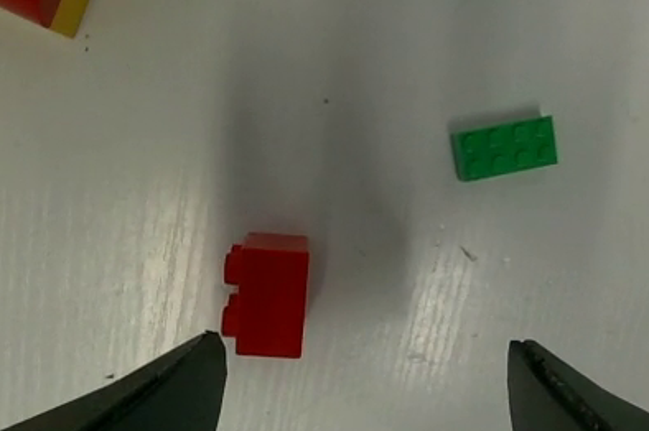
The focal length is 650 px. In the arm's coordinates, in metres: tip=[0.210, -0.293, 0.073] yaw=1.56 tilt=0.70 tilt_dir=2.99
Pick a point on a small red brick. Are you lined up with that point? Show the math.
Small red brick: at (267, 296)
Where the gripper would land if lowered straight down: (349, 286)
Error right in the picture: about -0.025 m
Error up in the picture: about 0.004 m
Picture right, in the arm's axes = (cos(yaw), sin(yaw)) = (cos(1.56), sin(1.56)) = (0.011, 1.000)
Picture up, in the arm's axes = (-sin(yaw), cos(yaw)) = (-1.000, 0.011)
Move = error right * picture right + error up * picture up = -0.025 * (0.011, 1.000) + 0.004 * (-1.000, 0.011) = (-0.004, -0.025) m
Goal = tip + move = (0.210, -0.293) + (-0.004, -0.025) = (0.206, -0.318) m
Distance to move = sqrt((-0.004)^2 + (-0.025)^2) = 0.025 m
Lined up (within 0.02 m)? 0.025 >= 0.02, so no
